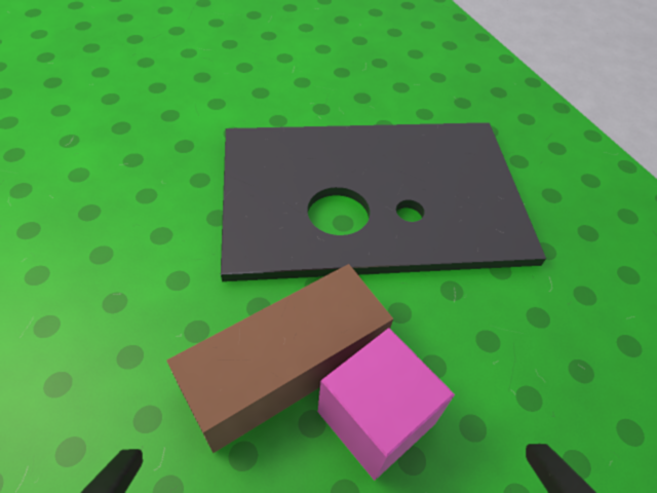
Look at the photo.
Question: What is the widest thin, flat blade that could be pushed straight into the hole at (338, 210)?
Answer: 4.0 cm.

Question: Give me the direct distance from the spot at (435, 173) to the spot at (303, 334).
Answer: 16.2 cm.

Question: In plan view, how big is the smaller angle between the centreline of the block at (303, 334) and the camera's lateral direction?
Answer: 34 degrees.

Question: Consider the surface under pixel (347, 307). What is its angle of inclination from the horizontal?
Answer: 0 degrees.

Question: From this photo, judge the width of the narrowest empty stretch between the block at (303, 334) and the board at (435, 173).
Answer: 1.4 cm.

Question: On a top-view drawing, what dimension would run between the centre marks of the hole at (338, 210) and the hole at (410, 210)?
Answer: 4.6 cm.

